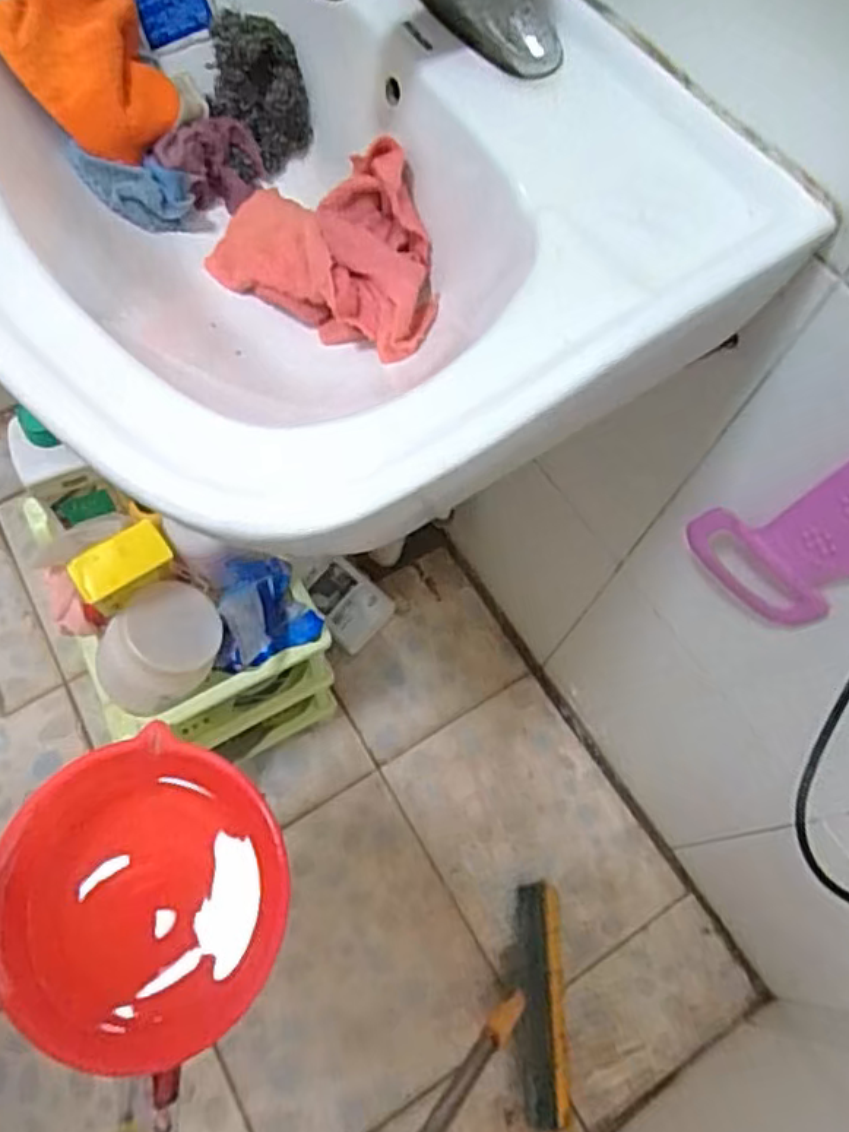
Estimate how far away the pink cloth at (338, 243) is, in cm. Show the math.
Edge pixels: (205, 258), (431, 258)
True size ≈ 14.7 cm
Size in pixels = 431 − 205 = 226 px
Focal length ≈ 820 px
Depth = focal length × true size ÷ size in pixels = 820 × 14.7 ÷ 226 = 53.3 cm
